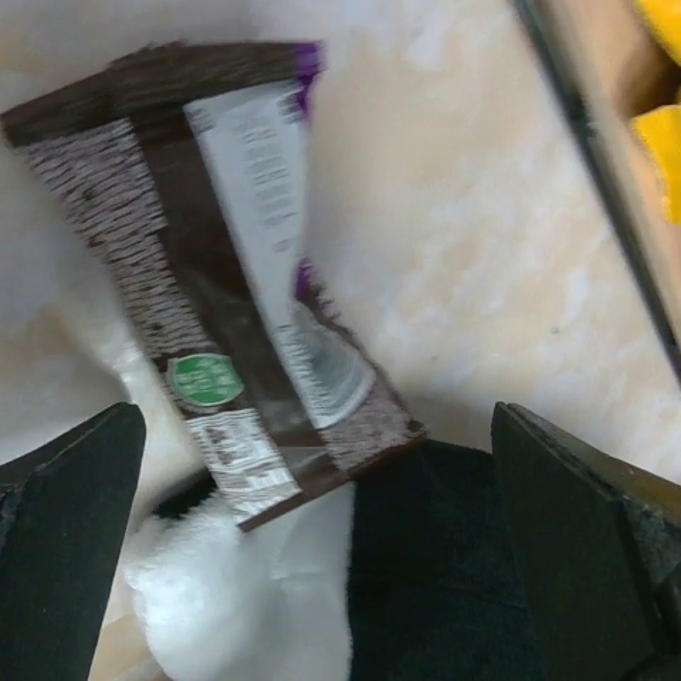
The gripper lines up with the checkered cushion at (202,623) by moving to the left.
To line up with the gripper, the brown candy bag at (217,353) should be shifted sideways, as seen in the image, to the right.
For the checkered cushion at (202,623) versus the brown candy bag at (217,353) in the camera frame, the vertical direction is down.
